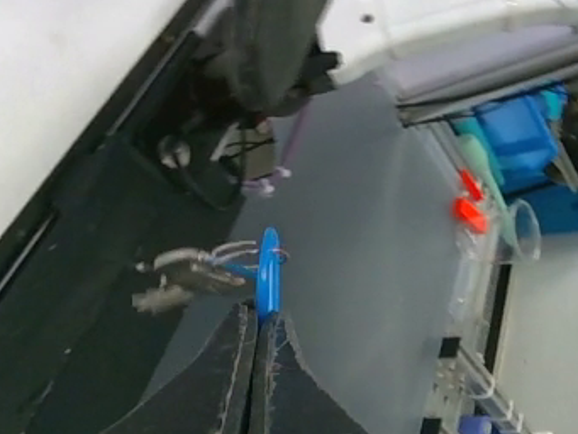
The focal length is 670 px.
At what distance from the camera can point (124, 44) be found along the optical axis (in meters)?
0.564

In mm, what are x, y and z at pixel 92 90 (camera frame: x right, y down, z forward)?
(-156, -100, 531)

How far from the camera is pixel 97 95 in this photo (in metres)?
0.533

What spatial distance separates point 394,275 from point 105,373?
42.5 centimetres

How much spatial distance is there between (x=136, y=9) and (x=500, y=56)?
0.449 meters

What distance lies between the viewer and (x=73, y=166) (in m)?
0.507

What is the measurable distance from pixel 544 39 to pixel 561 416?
2040 millimetres

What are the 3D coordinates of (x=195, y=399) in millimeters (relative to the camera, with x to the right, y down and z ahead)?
(-13, 25, 91)

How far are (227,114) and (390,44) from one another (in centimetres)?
17.3

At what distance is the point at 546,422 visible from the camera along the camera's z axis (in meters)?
2.460

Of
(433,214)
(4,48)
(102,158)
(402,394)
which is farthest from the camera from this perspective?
(433,214)

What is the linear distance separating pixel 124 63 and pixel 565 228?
2.679 meters

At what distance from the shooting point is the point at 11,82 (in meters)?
0.477

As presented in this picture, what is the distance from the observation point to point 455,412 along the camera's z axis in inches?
33.86

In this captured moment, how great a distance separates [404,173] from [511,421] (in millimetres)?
390

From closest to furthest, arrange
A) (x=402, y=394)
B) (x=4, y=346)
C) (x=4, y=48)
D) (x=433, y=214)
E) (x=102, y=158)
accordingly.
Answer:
1. (x=4, y=346)
2. (x=4, y=48)
3. (x=102, y=158)
4. (x=402, y=394)
5. (x=433, y=214)

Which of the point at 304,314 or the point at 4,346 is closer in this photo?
the point at 4,346

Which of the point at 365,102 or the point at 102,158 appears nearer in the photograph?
the point at 102,158

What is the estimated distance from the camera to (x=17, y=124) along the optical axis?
0.475 metres

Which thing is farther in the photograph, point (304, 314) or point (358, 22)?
point (304, 314)

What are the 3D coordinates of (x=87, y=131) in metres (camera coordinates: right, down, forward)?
(-0.158, -0.067, 0.522)

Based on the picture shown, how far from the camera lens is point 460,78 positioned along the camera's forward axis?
850 mm

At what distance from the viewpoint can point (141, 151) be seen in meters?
0.551
